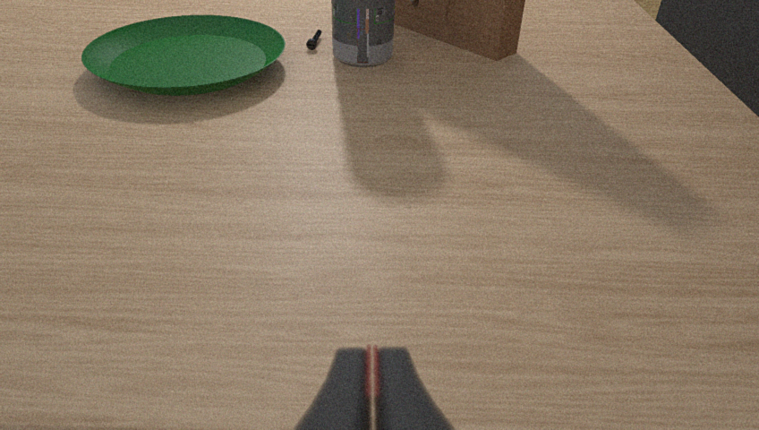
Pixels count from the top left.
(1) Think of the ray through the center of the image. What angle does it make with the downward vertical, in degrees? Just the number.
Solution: 54
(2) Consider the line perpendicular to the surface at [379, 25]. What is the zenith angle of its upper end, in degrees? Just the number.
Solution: 90
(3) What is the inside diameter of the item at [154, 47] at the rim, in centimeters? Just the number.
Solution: 15.8
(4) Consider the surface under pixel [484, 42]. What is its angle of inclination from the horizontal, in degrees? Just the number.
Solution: 90
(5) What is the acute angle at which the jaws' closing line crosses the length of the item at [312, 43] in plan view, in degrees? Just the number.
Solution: 81
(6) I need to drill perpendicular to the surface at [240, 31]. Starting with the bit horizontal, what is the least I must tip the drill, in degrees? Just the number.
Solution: 54
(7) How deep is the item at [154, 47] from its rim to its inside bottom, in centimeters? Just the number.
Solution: 1.3
